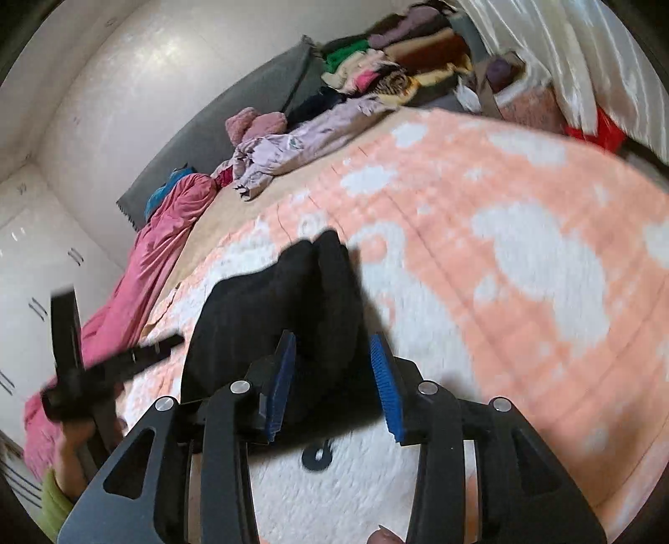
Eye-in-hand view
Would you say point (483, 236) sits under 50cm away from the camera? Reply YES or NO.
YES.

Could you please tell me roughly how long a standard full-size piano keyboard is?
About 1.2 metres

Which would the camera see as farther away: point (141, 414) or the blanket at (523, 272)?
Point (141, 414).

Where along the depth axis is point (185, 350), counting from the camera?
38.4cm.

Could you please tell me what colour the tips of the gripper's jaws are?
The tips of the gripper's jaws are blue.

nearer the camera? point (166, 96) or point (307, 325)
Point (307, 325).

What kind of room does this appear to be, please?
A bedroom

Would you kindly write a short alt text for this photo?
Two grippers reach towards a crumpled dark cloth, with a heap of clothes in the background.

